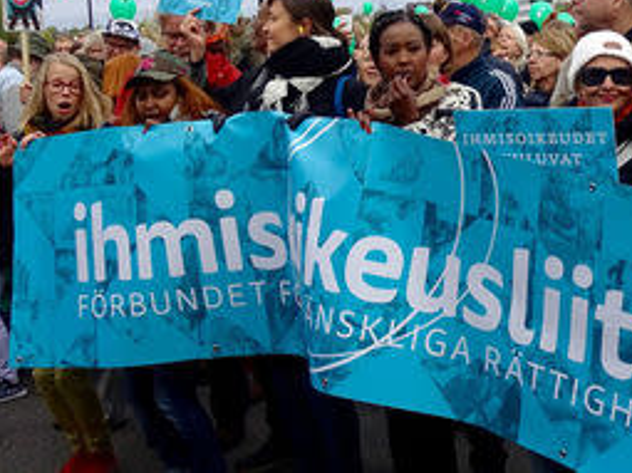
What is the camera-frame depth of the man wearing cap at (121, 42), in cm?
625.8
